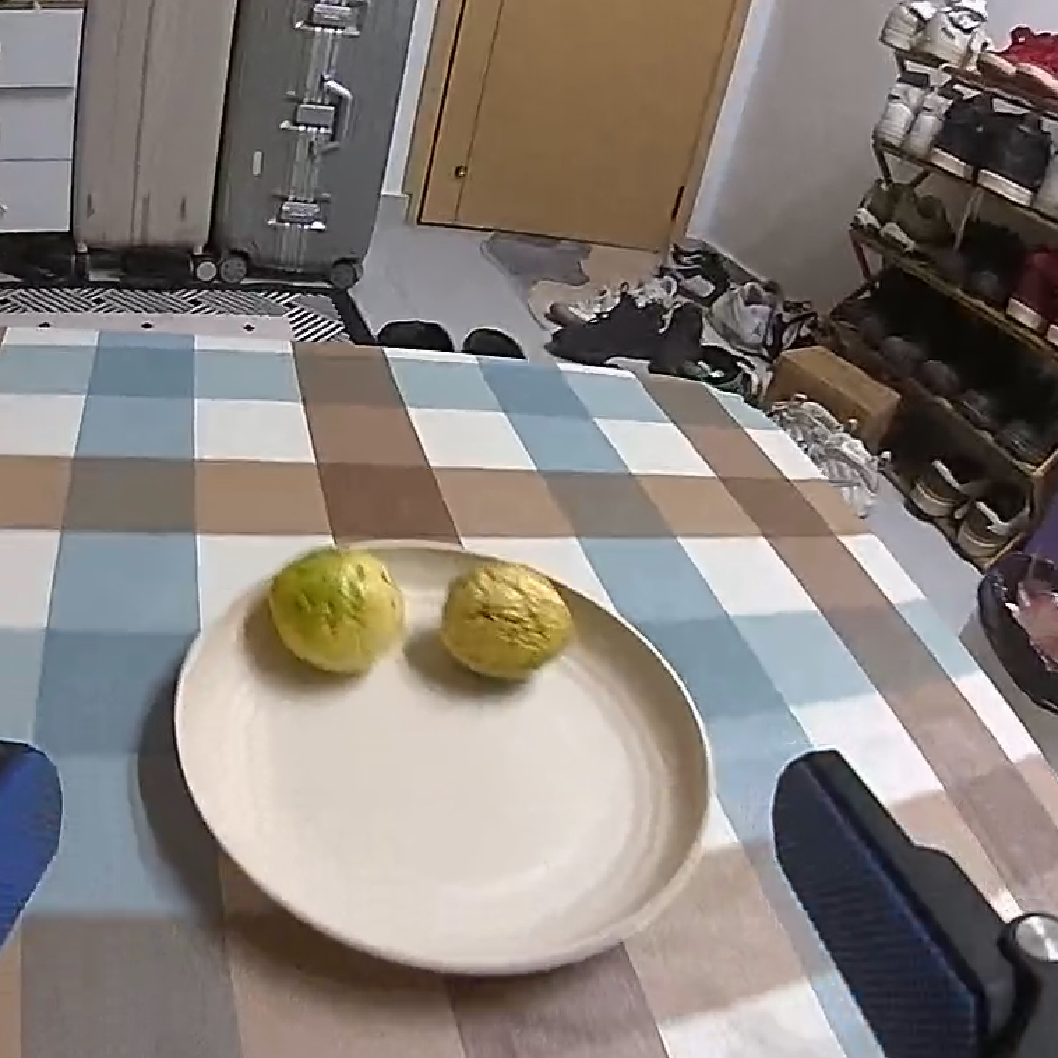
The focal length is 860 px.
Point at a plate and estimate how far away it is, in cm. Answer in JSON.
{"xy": [440, 856], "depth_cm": 27.9}
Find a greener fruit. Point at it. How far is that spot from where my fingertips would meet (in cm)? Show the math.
Where the fingertips would meet: at (414, 727), depth: about 13.1 cm
Greener fruit: at (335, 609), depth: about 31.4 cm
Ahead = object depth - fingertip depth = 31.4 - 13.1 = 18.3 cm
Right of the fingertips: about -2.9 cm
Down from the fingertips: about 0.4 cm
Straight-line distance = sqrt(ahead^2 + right^2 + down^2) = sqrt(18.3^2 + (-2.9)^2 + 0.4^2) = 18.5 cm
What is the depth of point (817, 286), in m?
2.218
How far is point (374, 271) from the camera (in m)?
2.044
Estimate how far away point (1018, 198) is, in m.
1.247
